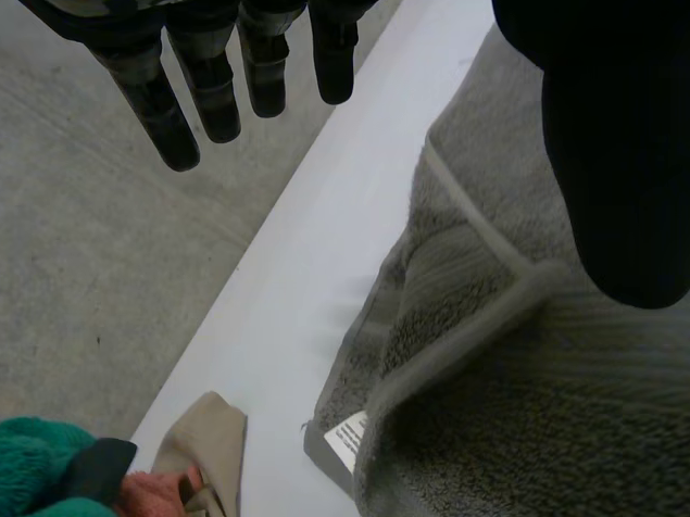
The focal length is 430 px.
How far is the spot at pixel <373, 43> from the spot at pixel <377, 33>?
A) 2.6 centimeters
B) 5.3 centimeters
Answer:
A
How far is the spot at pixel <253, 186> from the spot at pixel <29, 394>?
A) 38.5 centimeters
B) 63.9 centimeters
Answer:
A
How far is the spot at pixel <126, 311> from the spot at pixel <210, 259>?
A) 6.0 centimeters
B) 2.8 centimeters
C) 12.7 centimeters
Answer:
C
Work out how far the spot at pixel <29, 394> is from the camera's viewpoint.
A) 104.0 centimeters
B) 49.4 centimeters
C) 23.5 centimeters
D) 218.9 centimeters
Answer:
B
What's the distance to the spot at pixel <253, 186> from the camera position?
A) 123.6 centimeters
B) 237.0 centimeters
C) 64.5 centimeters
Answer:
C
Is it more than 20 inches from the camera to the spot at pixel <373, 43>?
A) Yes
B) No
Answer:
A
